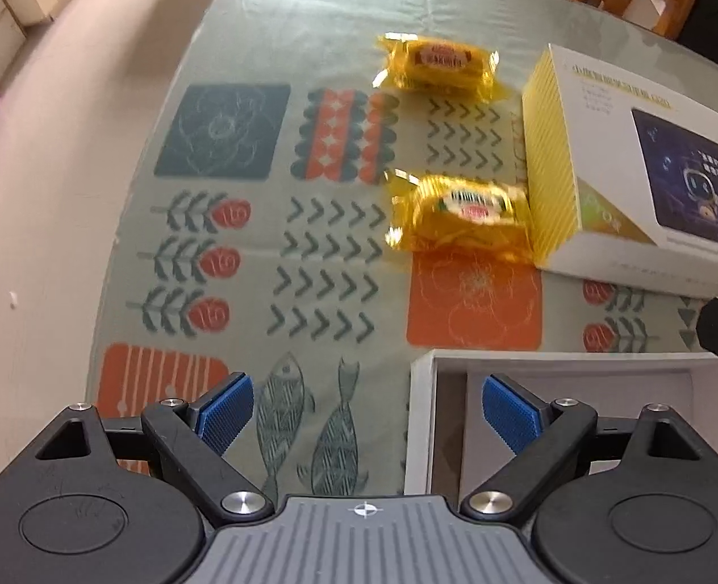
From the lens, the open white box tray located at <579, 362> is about 219 mm away.
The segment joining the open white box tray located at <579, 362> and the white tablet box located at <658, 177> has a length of 157 mm.
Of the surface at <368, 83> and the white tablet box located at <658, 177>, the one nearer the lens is the white tablet box located at <658, 177>.
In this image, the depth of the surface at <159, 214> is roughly 296 mm.
